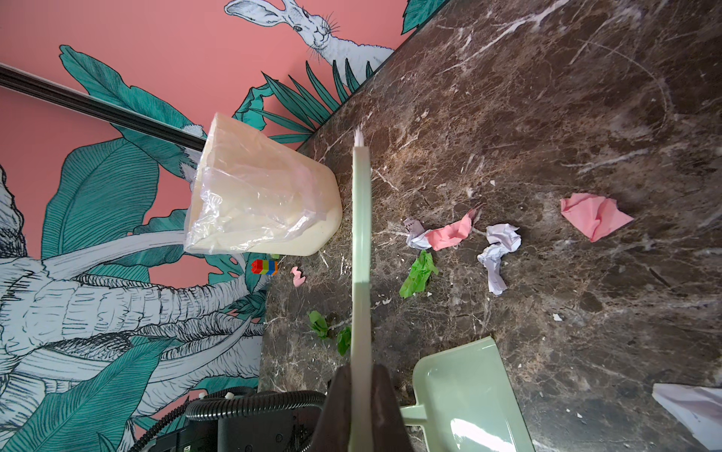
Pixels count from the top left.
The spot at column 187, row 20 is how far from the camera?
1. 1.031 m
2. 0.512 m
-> 2
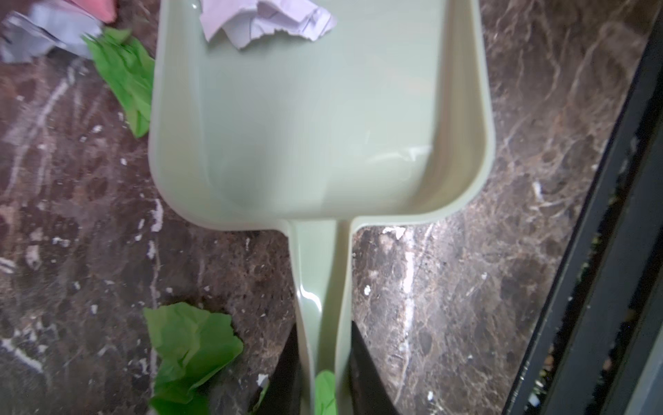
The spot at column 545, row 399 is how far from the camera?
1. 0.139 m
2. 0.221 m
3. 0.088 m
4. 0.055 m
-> 1
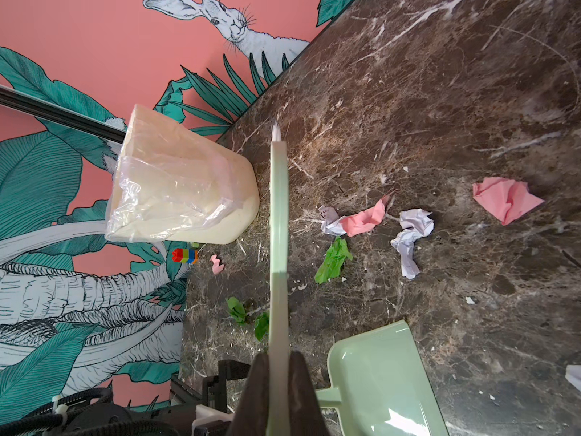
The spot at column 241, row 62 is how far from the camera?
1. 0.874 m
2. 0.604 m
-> 2
